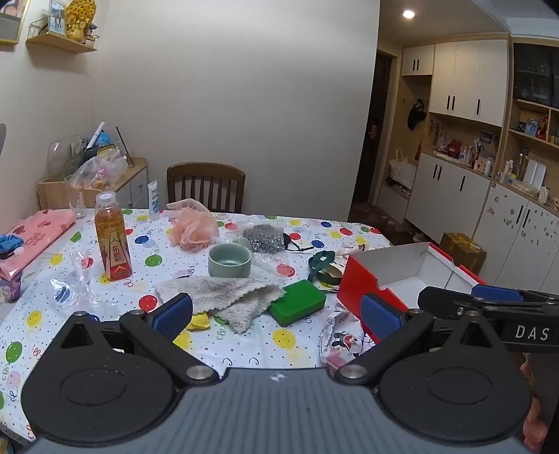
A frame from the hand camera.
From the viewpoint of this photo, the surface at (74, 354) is 5.0 centimetres away.
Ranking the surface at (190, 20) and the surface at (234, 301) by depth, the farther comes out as the surface at (190, 20).
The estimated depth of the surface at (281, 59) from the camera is 117.7 centimetres.
